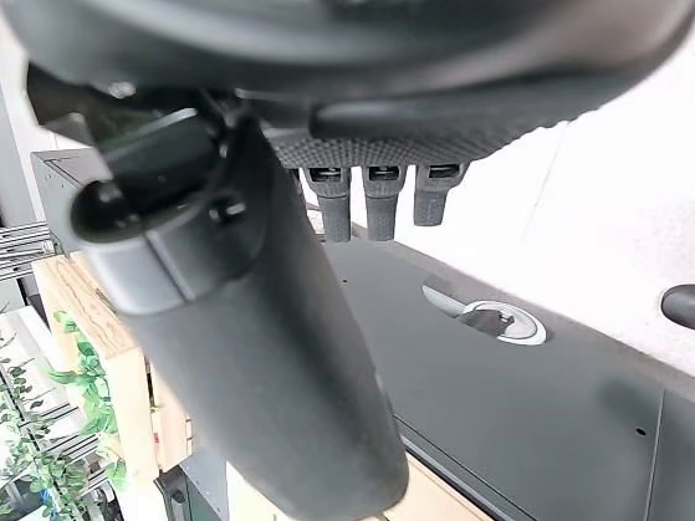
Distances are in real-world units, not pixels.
The straight-line distance between the spot at (440, 36) and the spot at (322, 136) is 0.030 metres.
Between the spot at (530, 174) and the spot at (454, 442), the distance is 0.414 metres.
The distance from the camera to the spot at (693, 218) is 0.497 metres.
The camera sees the spot at (454, 442) at a depth of 0.415 metres.
Relative to the spot at (358, 366), the spot at (530, 174) is further back by 0.527 metres.
Between the spot at (560, 347) and the spot at (322, 136), the lens is nearest to the spot at (322, 136).
Along the camera's viewing axis, the spot at (440, 36) is 0.047 metres out.
